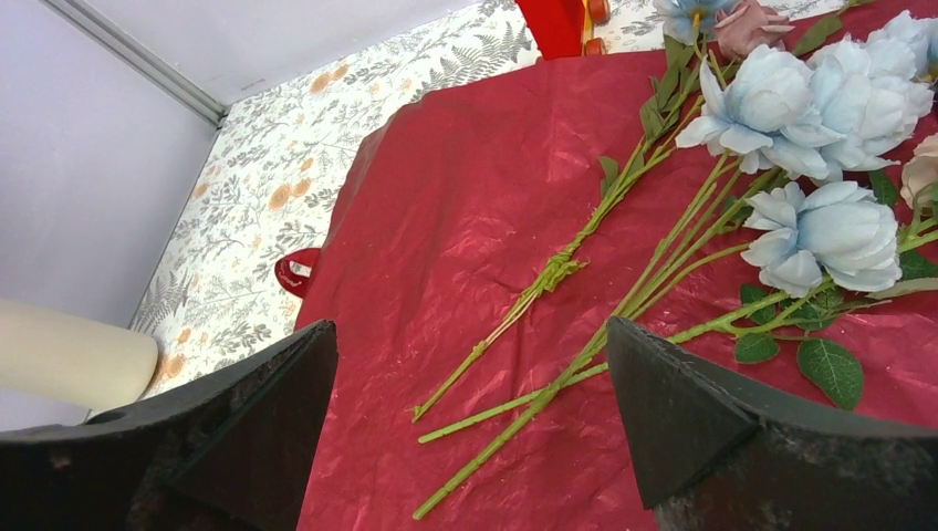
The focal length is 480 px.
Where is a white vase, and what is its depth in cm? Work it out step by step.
Pixel: (76, 360)
Edge pixels: (61, 399), (81, 319)
Size in the image = √((81 − 61)² + (399 − 319)²) = 82 px
Physical size ≈ 9.1 cm
Depth = focal length × physical size ÷ size in the image = 480 × 9.1 ÷ 82 = 53.3 cm
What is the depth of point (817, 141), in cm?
22.7
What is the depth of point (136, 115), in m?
0.784
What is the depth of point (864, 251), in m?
0.231
